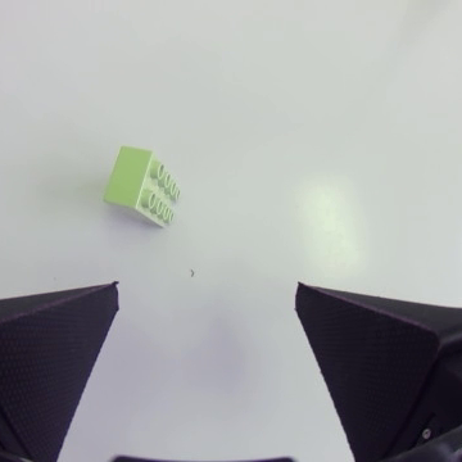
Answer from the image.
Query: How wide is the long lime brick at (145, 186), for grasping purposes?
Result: I'd put it at 2.9 centimeters.
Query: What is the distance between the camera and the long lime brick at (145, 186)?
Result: The depth is 14.5 centimeters.
